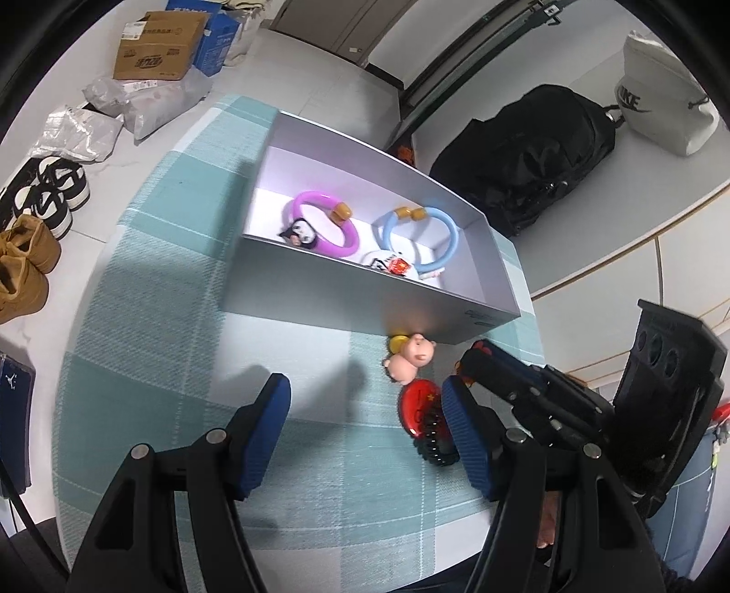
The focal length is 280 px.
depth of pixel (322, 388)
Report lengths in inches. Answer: Around 5.7 in.
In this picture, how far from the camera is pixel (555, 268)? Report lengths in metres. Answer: Around 0.447 m.
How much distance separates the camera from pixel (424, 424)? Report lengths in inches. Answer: Around 6.3 in.
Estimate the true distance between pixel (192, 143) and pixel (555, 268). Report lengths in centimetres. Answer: Around 57.7 cm.
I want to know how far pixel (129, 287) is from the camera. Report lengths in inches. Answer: Around 4.0 in.
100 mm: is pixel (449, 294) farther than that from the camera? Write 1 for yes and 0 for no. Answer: 1
